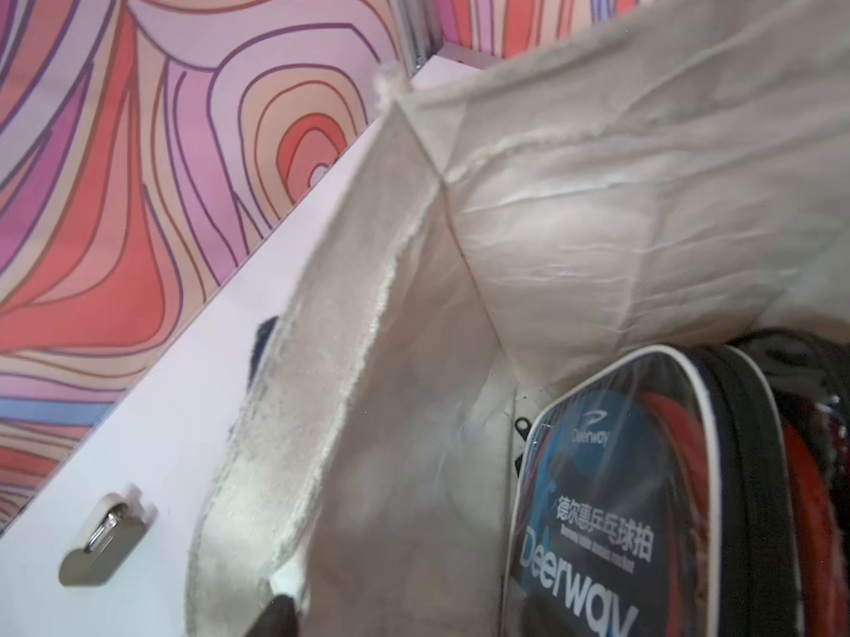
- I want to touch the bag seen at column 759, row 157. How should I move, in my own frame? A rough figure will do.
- right 9 centimeters; up 8 centimeters; forward 6 centimeters
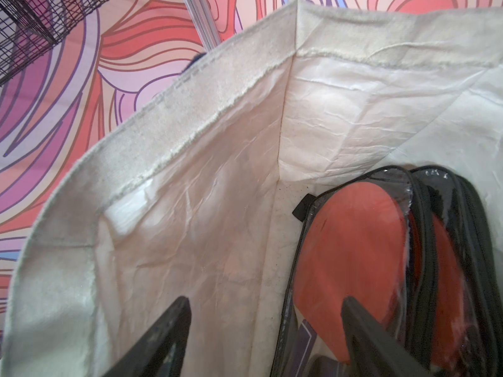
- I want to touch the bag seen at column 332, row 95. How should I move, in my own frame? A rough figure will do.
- right 5 centimeters; up 8 centimeters; forward 10 centimeters
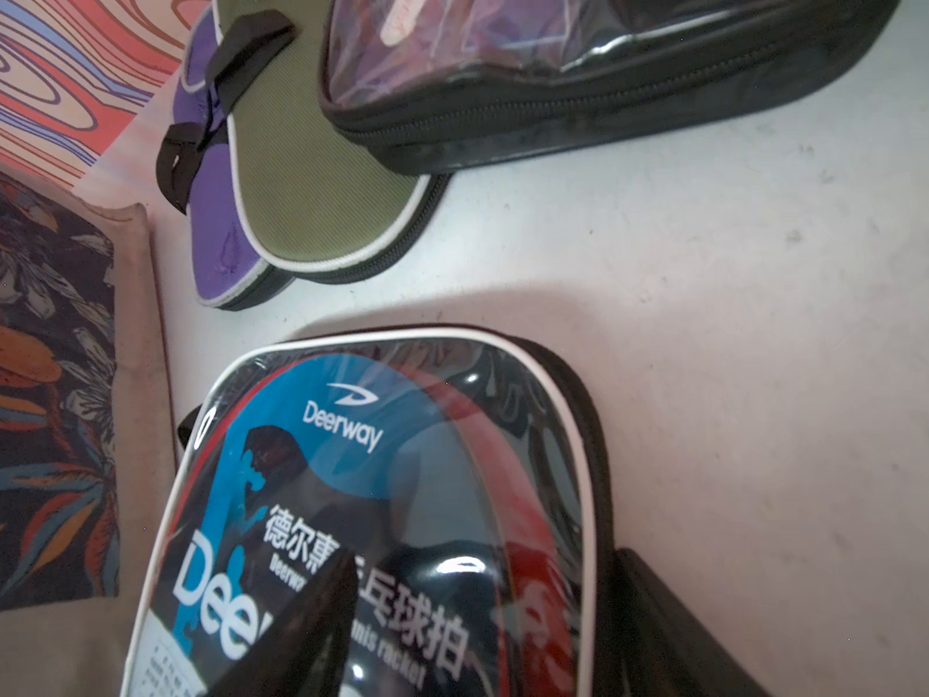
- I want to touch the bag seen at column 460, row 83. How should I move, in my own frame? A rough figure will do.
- left 1 centimeter; up 10 centimeters; forward 6 centimeters
